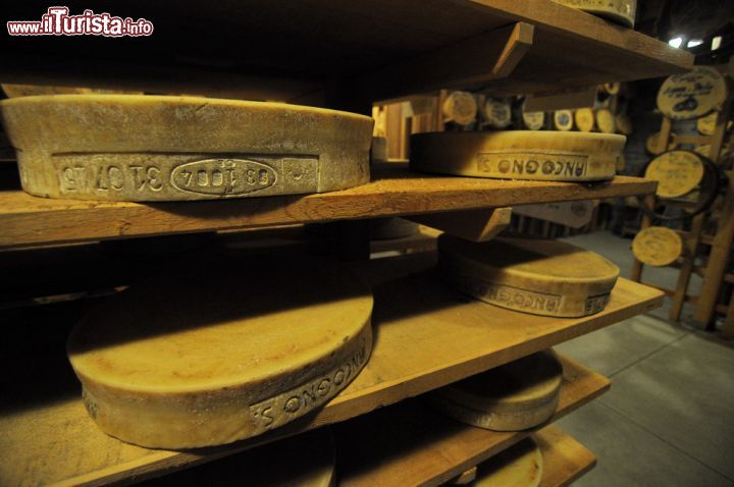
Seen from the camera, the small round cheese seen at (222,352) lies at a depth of 403 mm.
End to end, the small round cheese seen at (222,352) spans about 290 mm.
